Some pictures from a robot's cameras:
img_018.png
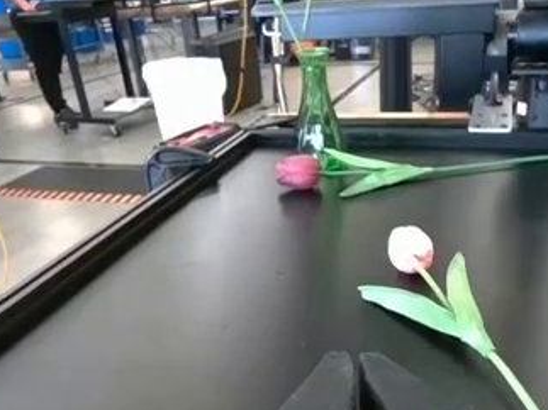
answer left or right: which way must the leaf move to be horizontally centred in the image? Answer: left
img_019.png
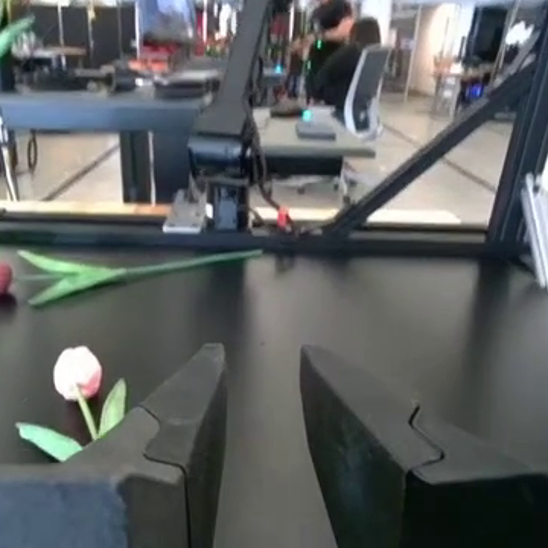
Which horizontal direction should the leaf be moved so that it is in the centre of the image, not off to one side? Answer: right
